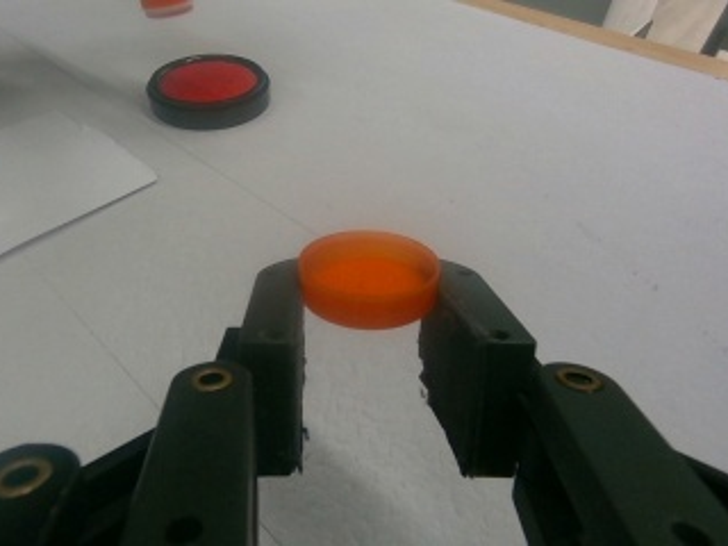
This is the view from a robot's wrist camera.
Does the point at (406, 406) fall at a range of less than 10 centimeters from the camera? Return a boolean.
False
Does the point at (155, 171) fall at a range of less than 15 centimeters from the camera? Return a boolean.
False
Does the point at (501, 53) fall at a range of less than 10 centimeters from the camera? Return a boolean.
False
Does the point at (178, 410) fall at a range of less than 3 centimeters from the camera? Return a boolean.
False
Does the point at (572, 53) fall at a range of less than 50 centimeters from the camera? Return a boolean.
True
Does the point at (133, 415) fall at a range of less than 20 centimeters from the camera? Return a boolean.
True
